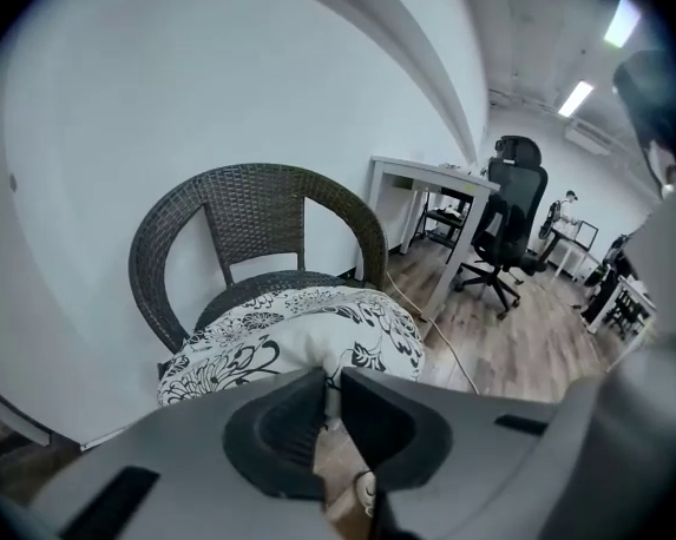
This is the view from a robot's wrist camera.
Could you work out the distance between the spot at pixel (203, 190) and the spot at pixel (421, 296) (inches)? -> 50.0
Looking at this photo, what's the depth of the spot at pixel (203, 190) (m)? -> 0.350
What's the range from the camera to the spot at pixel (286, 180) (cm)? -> 47.2
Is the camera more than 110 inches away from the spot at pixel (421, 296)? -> no
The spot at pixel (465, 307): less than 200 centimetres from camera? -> yes
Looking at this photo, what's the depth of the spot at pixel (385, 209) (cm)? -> 111.4
